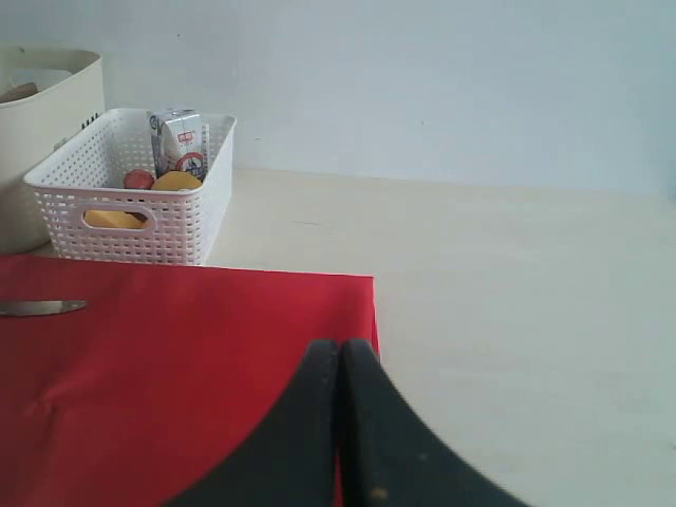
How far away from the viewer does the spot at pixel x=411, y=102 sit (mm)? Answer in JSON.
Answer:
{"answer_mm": 646}
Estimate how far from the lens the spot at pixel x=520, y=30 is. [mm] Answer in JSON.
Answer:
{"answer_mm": 595}
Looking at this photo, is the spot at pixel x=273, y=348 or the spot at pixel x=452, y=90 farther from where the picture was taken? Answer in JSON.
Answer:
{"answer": "spot at pixel x=452, y=90"}
